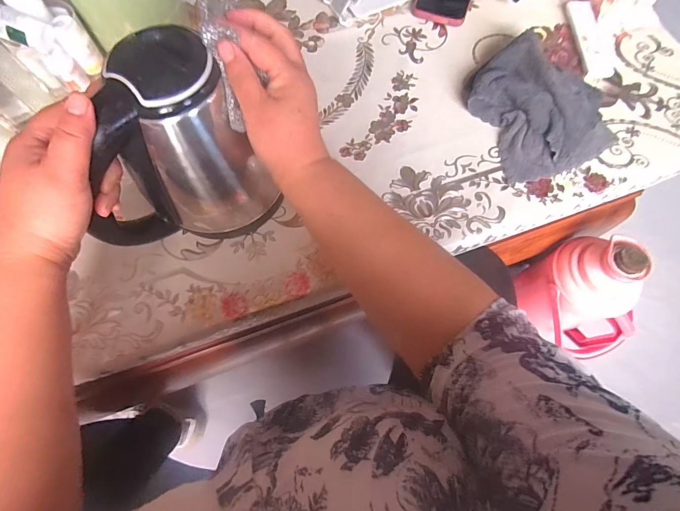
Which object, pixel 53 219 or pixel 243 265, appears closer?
pixel 53 219

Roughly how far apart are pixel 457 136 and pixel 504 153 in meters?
0.06

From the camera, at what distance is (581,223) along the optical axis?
67.3 centimetres

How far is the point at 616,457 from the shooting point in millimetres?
165

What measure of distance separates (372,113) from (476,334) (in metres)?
0.34

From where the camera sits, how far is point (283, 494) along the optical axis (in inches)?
9.14

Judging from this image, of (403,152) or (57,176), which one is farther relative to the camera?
(403,152)

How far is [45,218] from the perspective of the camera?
250 millimetres

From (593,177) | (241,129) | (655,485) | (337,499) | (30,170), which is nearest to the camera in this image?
(655,485)

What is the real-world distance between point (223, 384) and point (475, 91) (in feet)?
2.56

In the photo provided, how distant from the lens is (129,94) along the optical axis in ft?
0.88

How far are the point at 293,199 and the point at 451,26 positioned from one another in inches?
17.14

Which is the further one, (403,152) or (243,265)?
(403,152)

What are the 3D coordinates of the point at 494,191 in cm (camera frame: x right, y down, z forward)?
(19.3, -8.0, 45.4)

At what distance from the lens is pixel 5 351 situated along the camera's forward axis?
23.1 cm

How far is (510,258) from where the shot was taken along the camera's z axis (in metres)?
0.68

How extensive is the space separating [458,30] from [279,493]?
0.62m

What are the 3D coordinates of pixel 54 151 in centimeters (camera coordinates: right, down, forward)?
(-19.5, -7.1, 24.7)

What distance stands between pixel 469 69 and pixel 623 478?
0.52 metres

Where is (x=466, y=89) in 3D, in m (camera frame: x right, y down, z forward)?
(0.178, -0.233, 0.509)

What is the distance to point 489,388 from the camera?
0.773 feet

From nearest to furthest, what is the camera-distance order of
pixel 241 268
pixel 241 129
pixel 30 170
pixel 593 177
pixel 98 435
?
pixel 30 170 → pixel 241 129 → pixel 241 268 → pixel 593 177 → pixel 98 435

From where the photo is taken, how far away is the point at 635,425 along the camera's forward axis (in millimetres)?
187
